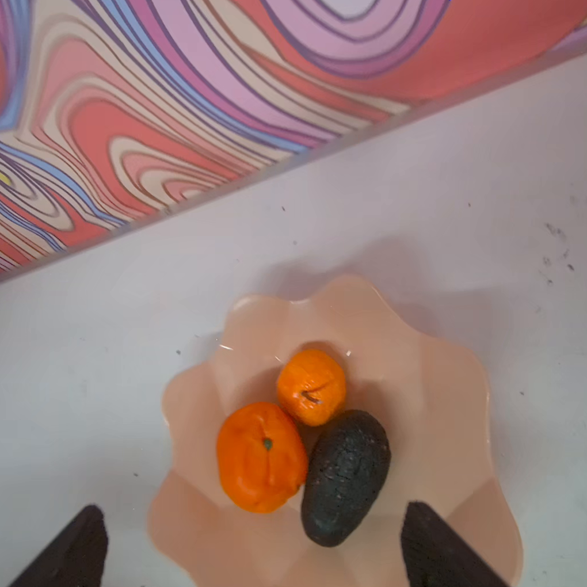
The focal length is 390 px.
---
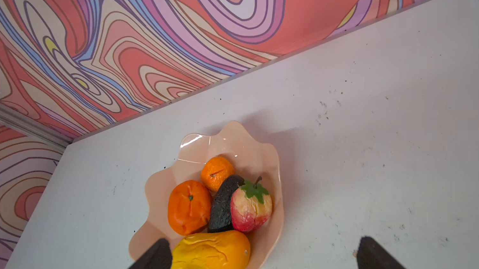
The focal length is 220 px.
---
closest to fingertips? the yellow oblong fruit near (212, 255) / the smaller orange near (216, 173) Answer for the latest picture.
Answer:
the yellow oblong fruit
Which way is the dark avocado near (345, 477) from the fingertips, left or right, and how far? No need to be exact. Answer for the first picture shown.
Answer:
right: 6 centimeters
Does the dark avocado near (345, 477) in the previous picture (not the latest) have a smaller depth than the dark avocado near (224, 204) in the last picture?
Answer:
yes
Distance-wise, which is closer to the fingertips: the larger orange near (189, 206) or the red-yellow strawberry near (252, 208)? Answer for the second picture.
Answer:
the red-yellow strawberry
